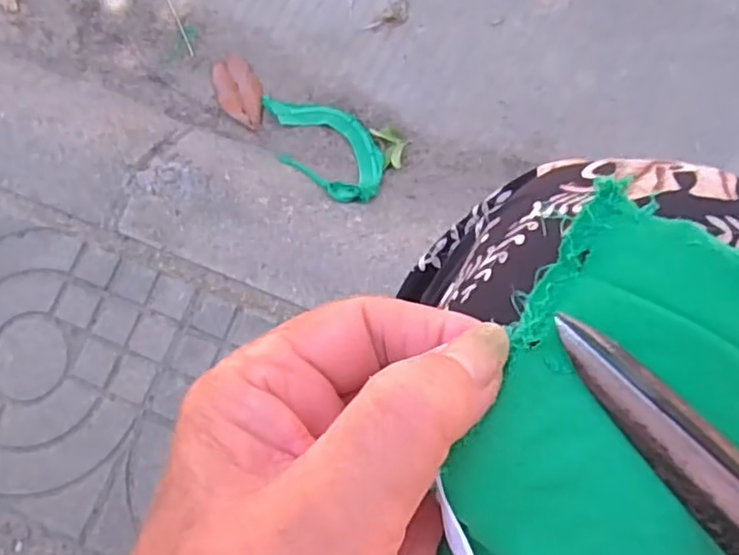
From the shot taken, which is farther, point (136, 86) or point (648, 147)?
point (136, 86)

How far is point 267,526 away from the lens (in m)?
0.129

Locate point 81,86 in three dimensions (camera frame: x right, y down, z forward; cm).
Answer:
(-36.9, -24.4, 83.9)

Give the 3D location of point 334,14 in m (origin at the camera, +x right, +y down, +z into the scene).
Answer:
(-0.046, -0.341, 0.847)

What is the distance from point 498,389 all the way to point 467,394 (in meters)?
0.015

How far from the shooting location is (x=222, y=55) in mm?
852

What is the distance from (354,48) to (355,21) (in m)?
0.037

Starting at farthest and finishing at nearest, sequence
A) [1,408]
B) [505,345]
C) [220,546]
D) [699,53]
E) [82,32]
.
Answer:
1. [82,32]
2. [699,53]
3. [1,408]
4. [505,345]
5. [220,546]

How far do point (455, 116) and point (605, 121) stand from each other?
179 millimetres

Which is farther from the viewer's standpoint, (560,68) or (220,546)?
(560,68)

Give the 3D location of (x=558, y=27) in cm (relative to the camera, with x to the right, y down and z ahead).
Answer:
(23.5, -31.0, 81.2)

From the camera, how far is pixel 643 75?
2.599ft

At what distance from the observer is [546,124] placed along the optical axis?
2.591ft

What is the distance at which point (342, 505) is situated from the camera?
12.7cm

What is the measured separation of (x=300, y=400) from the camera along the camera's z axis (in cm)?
15.8

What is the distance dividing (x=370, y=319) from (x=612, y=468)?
0.228 feet

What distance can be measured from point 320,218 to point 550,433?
1.920 ft

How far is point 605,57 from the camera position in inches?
31.50

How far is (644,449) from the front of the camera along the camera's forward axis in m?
0.156

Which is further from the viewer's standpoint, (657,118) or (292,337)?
(657,118)

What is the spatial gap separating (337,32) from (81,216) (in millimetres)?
390

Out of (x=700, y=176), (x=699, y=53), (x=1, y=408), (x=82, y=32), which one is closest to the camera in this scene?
(x=700, y=176)

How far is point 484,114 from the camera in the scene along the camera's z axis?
2.646 ft
